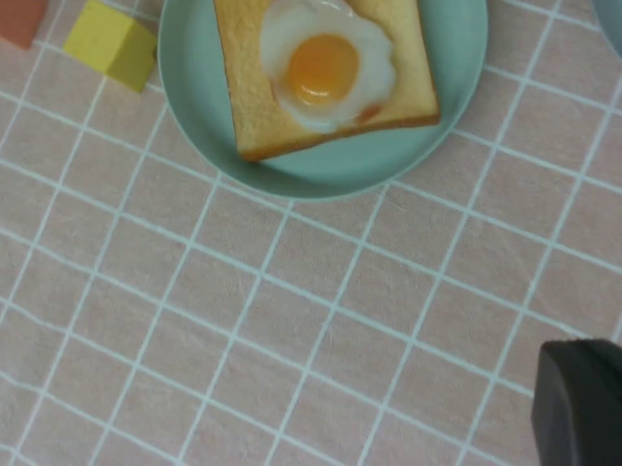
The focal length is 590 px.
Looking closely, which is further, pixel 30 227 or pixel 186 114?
pixel 30 227

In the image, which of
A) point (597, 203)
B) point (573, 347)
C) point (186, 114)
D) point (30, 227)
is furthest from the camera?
point (30, 227)

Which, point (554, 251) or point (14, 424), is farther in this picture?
point (14, 424)

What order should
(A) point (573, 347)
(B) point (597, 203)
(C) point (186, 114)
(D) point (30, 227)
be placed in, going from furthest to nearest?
(D) point (30, 227) > (C) point (186, 114) > (B) point (597, 203) > (A) point (573, 347)

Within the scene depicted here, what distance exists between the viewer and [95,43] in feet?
1.128

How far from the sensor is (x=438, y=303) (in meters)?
0.323

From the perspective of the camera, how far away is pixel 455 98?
1.060 ft

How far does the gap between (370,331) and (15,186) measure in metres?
0.244

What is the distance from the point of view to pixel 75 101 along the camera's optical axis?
1.258ft

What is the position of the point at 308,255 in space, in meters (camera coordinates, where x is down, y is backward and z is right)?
(0.013, -0.342, -0.001)

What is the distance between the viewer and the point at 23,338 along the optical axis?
0.375 meters

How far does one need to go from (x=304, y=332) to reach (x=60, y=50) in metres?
0.239

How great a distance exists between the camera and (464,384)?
31.5 centimetres

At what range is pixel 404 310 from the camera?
1.071 ft

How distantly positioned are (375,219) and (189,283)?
118 mm

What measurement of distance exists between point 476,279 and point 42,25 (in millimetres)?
317

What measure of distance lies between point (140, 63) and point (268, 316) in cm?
16.9

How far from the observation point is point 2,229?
386 mm

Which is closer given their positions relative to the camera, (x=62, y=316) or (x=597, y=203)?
(x=597, y=203)

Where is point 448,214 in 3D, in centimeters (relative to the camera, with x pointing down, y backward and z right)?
(-1.0, -32.7, 7.7)

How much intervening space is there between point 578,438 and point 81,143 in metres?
0.359

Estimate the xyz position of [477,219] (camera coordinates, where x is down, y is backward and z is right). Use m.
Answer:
(-0.007, -0.323, 0.093)

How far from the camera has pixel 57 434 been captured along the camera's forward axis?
0.363 meters
